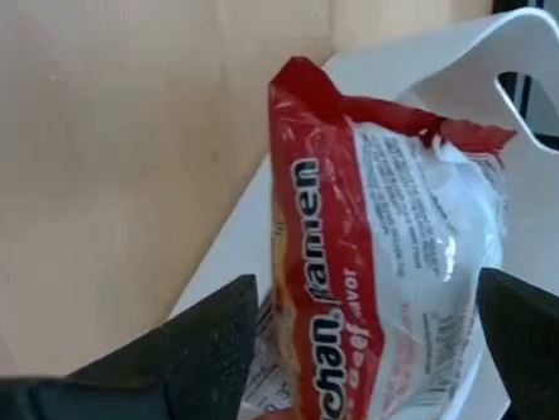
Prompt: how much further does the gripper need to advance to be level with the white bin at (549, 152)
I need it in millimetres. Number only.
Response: 81

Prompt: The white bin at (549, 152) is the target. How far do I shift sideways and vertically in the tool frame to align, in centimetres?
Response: right: 8.8 and up: 2.4

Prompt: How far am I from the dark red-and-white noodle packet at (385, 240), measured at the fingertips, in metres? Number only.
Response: 0.021

